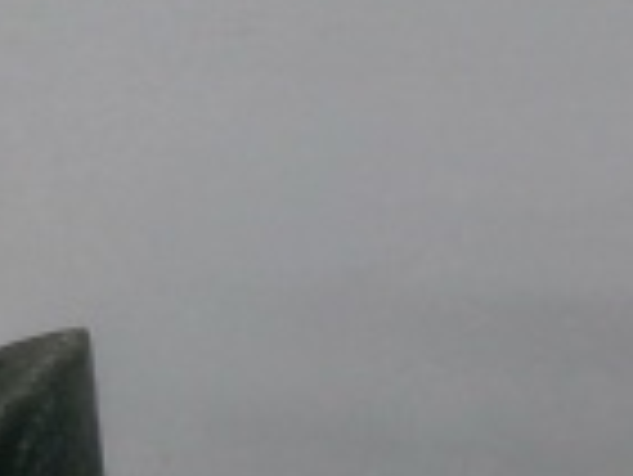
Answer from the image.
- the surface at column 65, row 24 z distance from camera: 23.3 centimeters
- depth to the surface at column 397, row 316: 15.5 centimeters
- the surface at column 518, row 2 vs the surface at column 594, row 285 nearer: The surface at column 594, row 285
